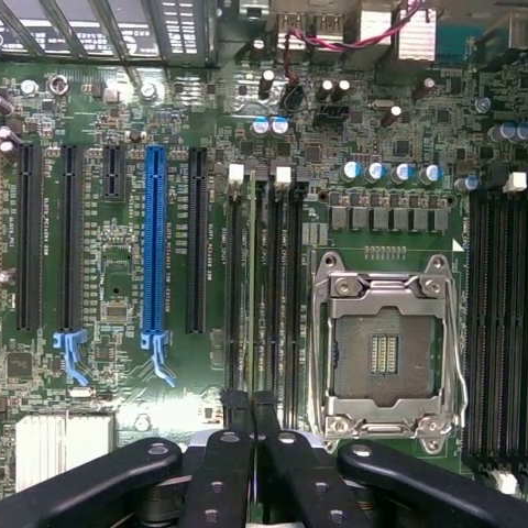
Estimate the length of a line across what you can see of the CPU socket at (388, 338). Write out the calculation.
Actual size: about 8.3 cm
Edge pixels: (386, 436), (391, 273)
Size in the image = sqrt((391 - 386)^2 + (436 - 273)^2) = 163 px
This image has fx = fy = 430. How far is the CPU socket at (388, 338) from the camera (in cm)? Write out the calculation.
Distance = focal length * actual size / size in the image = 430 * 8.3 / 163 = 21.9 cm
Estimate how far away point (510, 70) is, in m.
0.224
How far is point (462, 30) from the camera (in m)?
0.209
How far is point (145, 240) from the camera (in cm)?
21.0
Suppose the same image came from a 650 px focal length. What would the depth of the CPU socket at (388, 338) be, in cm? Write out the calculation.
Distance = focal length * actual size / size in the image = 650 * 8.3 / 163 = 33.1 cm
